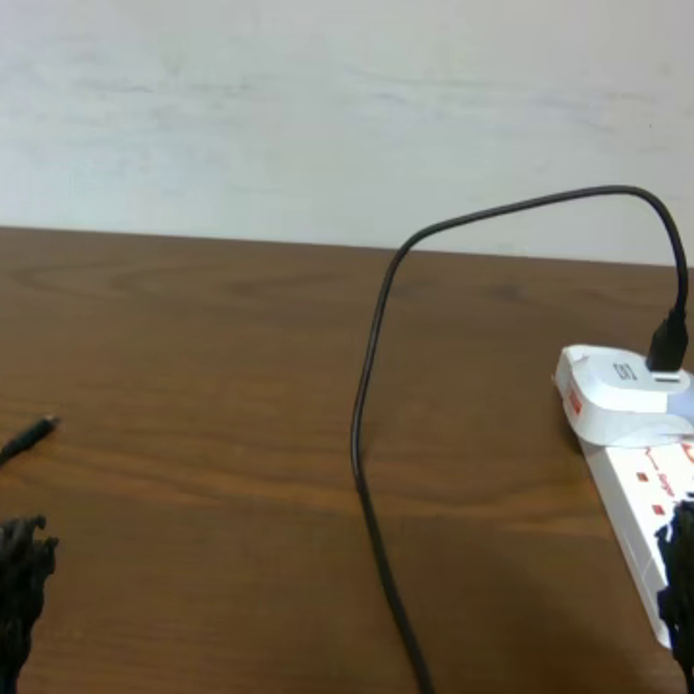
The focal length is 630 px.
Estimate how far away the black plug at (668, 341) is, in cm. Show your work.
True size ≈ 3.5 cm
Edge pixels: (661, 371), (676, 312)
Size in the image = √((676 − 661)² + (371 − 312)²) = 61 px
Distance from the camera = focal length × true size ÷ size in the image = 630 × 3.5 ÷ 61 = 36.1 cm
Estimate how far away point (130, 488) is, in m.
0.333
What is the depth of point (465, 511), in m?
0.324
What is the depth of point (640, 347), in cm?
46.5
